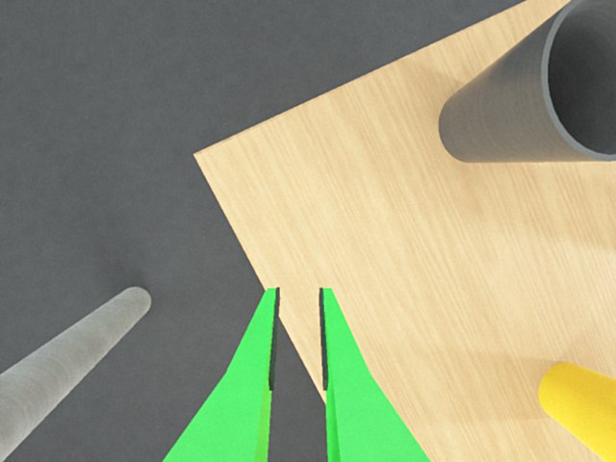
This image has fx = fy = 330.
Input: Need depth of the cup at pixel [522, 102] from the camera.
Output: 156 millimeters
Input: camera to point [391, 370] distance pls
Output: 247 millimeters
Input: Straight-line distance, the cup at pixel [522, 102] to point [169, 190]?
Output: 980 millimeters
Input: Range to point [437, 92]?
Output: 238 millimeters
